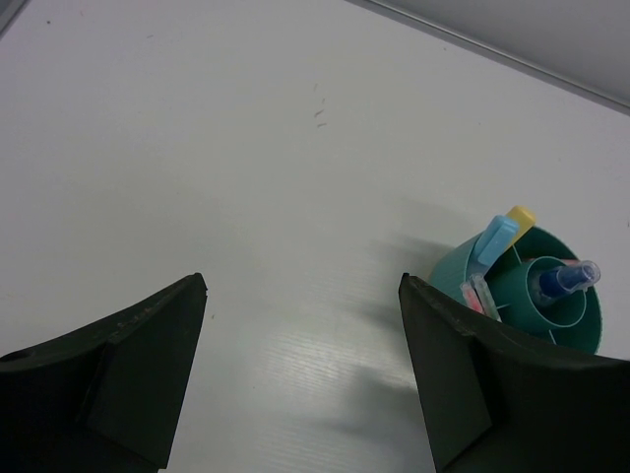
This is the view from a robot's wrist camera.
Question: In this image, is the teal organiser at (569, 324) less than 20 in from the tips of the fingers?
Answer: yep

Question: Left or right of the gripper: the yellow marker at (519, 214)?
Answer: right

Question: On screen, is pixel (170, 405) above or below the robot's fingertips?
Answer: below

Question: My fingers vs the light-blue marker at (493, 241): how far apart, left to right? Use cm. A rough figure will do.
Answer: right 16

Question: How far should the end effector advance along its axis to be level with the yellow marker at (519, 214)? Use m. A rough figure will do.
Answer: 0.15

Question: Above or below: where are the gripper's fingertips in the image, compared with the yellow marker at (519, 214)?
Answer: below

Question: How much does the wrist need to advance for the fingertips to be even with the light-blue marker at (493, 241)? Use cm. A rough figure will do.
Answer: 13

